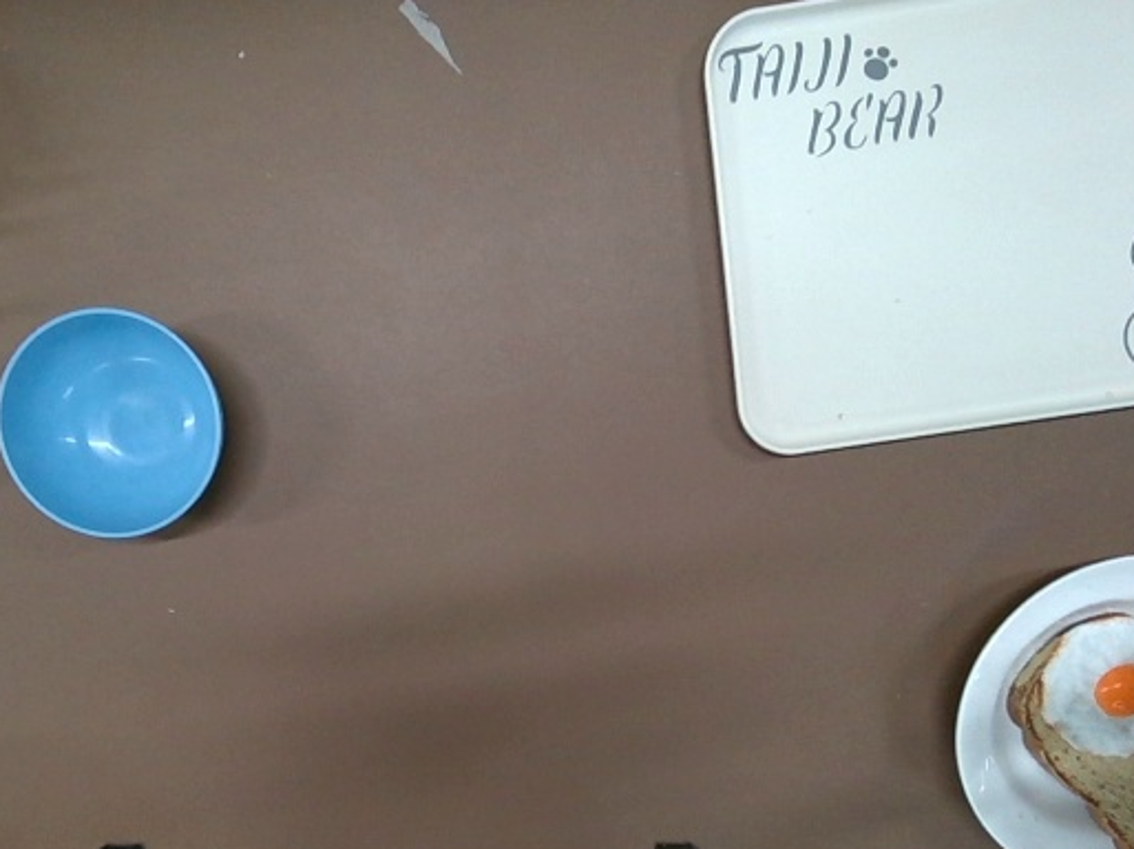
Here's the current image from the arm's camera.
Quick check: width of the blue bowl? (in mm) Digits only. 142
What's the distance from my viewpoint to the blue bowl? (in mm) Digits only. 552
